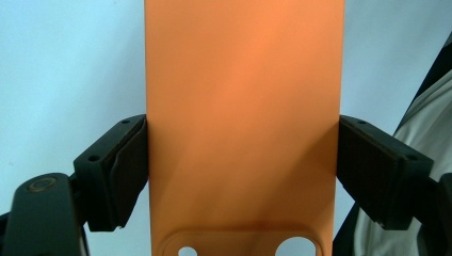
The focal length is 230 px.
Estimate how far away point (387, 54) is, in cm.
20.4
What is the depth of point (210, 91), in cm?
8.1
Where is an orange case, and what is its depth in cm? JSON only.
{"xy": [243, 56], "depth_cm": 8.0}
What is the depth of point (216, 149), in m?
0.083
